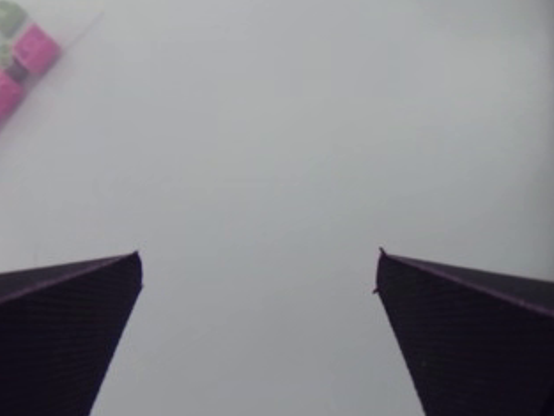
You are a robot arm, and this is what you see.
<question>Measured from the camera, is the spot at pixel (353, 376) farther than the spot at pixel (55, 91)? Write 1 for yes and 0 for no.</question>
<answer>0</answer>
<question>Of the two, the spot at pixel (275, 385) and the spot at pixel (115, 112), which is closest to the camera? Answer in a sentence.</question>
<answer>Comparing the spot at pixel (275, 385) with the spot at pixel (115, 112), the nearer to the camera is the spot at pixel (275, 385).</answer>
<question>Relative to the camera, is the spot at pixel (167, 291) farther off than the spot at pixel (200, 50)? Write 1 for yes and 0 for no.</question>
<answer>0</answer>
<question>Range to the spot at pixel (236, 41) in centimeters? Round it. Answer in a sentence.</question>
<answer>From where the picture was taken, the spot at pixel (236, 41) is about 24 cm away.</answer>
<question>what's the real distance the spot at pixel (115, 112) to the spot at pixel (200, 50)
(Unit: centimeters) Round it. Answer in a sentence.</question>
<answer>The distance of the spot at pixel (115, 112) from the spot at pixel (200, 50) is about 7 cm.</answer>
